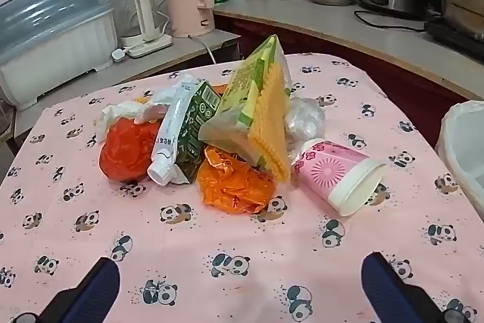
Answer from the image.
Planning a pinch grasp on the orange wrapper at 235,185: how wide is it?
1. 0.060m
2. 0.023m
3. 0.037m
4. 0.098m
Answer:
1. 0.060m
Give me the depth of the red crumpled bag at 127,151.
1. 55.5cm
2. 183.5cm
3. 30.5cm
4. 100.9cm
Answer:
3. 30.5cm
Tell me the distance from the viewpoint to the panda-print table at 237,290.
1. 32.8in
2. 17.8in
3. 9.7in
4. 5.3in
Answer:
3. 9.7in
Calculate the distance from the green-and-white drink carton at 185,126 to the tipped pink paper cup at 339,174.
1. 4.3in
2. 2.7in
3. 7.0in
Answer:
3. 7.0in
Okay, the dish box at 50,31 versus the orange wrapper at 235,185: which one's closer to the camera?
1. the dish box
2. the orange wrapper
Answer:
2. the orange wrapper
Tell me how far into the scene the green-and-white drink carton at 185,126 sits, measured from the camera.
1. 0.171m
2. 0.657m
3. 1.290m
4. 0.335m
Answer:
4. 0.335m
